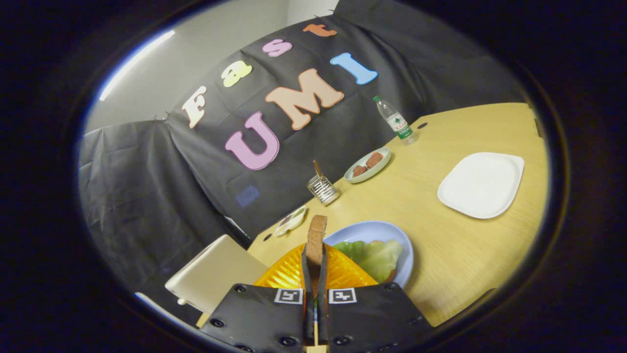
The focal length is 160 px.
Relative to the camera, is the spot at pixel x=289, y=173 nearer than the bread slice near x=316, y=239? Answer yes or no.
No

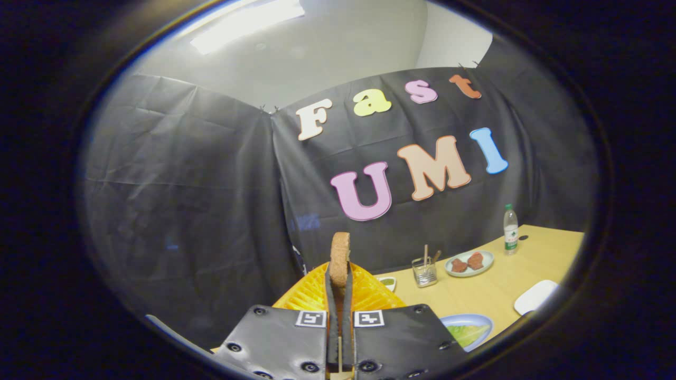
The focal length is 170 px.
Relative to the camera, is the utensil holder near x=424, y=272 nearer than the spot at pixel x=285, y=104? Answer yes or no.
Yes

